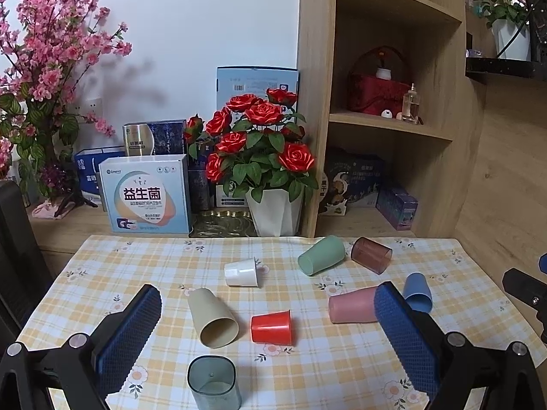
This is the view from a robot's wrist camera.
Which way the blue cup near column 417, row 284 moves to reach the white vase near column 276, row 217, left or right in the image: left.
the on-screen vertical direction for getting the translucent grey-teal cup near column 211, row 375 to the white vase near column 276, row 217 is up
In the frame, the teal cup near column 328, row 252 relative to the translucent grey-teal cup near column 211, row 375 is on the right.
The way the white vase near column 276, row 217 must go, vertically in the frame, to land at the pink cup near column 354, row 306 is down.
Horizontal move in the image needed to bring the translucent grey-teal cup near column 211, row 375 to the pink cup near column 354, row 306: right.
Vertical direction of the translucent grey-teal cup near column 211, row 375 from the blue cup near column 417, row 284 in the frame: down
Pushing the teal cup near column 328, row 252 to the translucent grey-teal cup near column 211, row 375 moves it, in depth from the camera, closer
